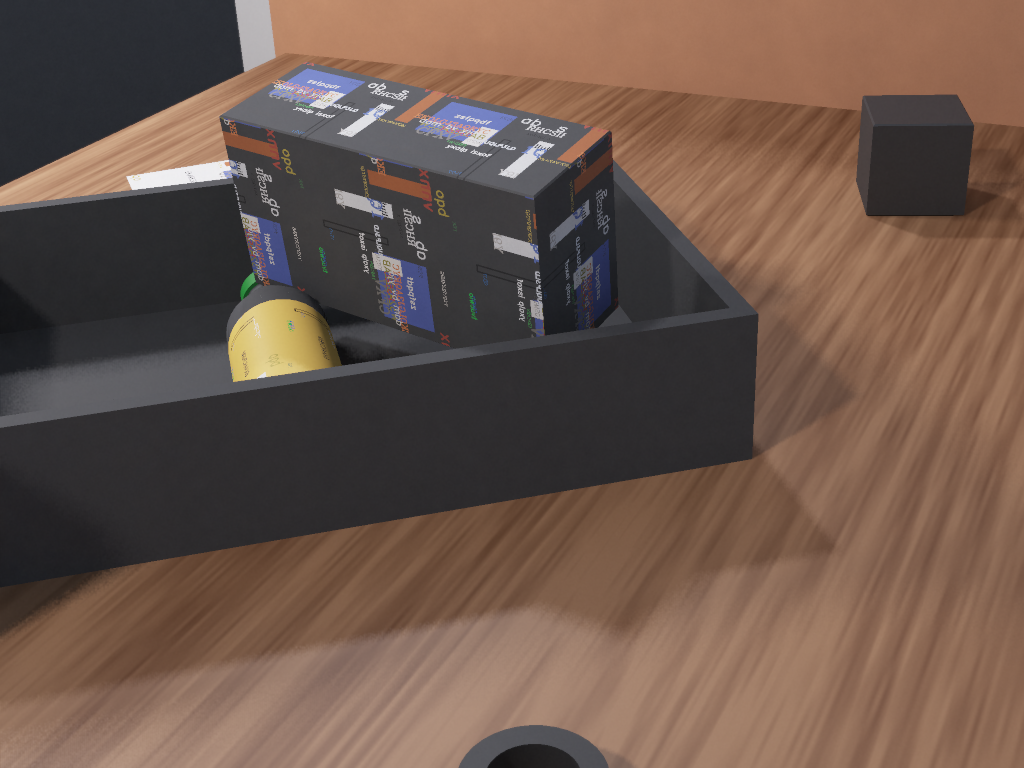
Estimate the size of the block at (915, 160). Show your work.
Physical span ≈ 8.0 cm
Edges: (915, 95), (915, 215)
Span in pixels = 215 − 95 = 120 px
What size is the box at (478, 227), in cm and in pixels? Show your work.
Physical span ≈ 19.8 cm
Edges: (231, 171), (616, 258)
Span in pixels = √((616 − 231)² + (258 − 171)²) = 395 px
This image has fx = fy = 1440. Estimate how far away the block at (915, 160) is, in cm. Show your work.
Distance from the camera = focal length × physical span ÷ span in pixels = 1440 × 8.0 ÷ 120 = 96.0 cm
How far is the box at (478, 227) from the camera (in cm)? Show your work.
Distance from the camera = focal length × physical span ÷ span in pixels = 1440 × 19.8 ÷ 395 = 72.2 cm
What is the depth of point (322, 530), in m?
0.631
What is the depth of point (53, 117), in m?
4.285
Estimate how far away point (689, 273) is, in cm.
68.8
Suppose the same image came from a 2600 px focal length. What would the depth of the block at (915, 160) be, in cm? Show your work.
Distance from the camera = focal length × physical span ÷ span in pixels = 2600 × 8.0 ÷ 120 = 173.3 cm
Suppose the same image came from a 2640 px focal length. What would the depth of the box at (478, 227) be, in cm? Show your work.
Distance from the camera = focal length × physical span ÷ span in pixels = 2640 × 19.8 ÷ 395 = 132.3 cm
